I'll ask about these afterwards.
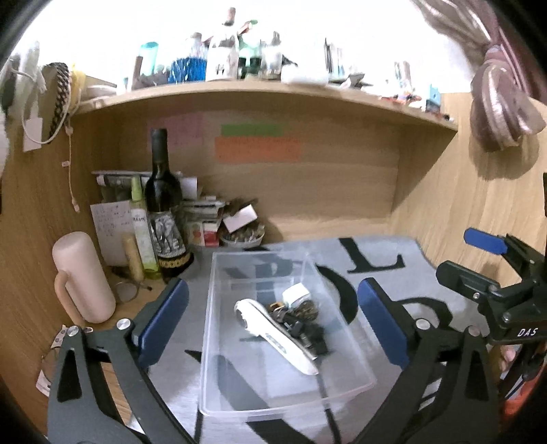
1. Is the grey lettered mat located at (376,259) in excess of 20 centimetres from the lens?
yes
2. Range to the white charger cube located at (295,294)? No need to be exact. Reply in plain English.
Maybe 31 centimetres.
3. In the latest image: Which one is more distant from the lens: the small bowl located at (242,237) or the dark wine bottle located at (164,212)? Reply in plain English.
The small bowl.
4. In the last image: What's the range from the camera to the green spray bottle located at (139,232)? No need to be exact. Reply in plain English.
Close to 34 centimetres.
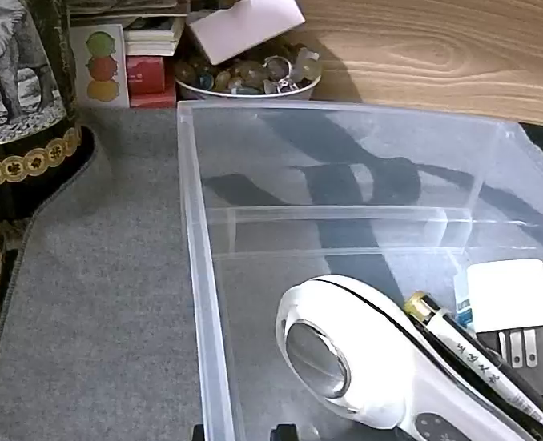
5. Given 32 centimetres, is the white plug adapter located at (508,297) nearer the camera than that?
yes
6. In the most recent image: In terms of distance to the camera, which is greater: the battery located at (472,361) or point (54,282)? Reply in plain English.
The farther one is point (54,282).
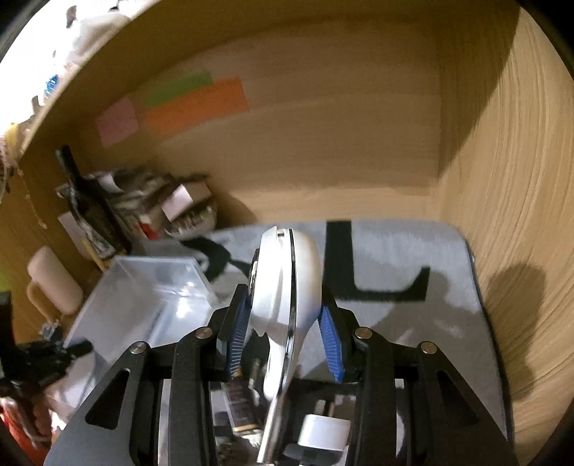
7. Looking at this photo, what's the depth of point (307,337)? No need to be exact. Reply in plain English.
About 22 centimetres from the camera.
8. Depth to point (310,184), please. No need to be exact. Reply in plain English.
38 centimetres.
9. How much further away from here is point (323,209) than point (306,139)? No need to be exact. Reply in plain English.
Depth difference is 7 centimetres.
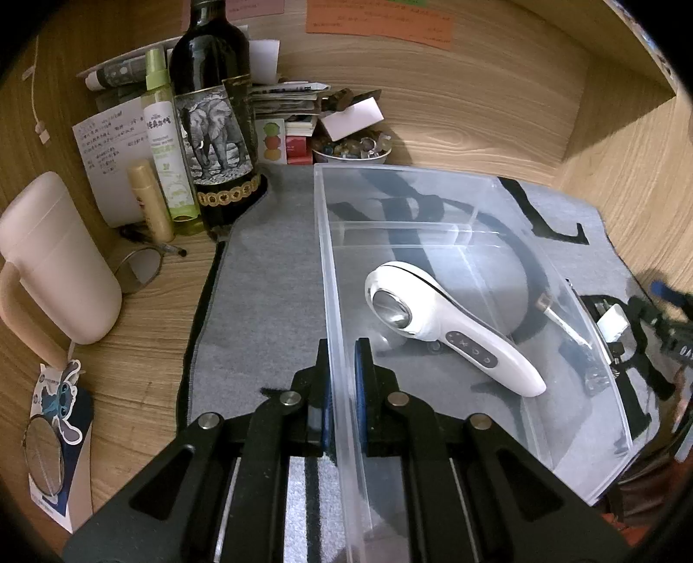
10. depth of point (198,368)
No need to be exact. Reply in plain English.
Approximately 16 centimetres.
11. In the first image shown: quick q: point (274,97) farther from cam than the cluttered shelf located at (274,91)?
yes
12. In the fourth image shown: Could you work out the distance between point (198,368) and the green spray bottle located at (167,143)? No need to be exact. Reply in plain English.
Looks like 20 centimetres.
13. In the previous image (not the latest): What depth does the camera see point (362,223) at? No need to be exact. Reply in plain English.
32 centimetres.
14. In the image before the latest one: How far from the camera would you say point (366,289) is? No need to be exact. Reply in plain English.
Roughly 25 centimetres from the viewpoint.
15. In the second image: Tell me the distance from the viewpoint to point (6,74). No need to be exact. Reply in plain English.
Maybe 19 centimetres.
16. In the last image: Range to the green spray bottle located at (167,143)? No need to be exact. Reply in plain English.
That's 18 centimetres.
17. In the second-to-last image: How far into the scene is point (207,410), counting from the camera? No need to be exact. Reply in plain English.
It's about 5 centimetres away.
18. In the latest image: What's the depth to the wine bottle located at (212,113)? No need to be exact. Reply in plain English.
Roughly 15 centimetres from the viewpoint.
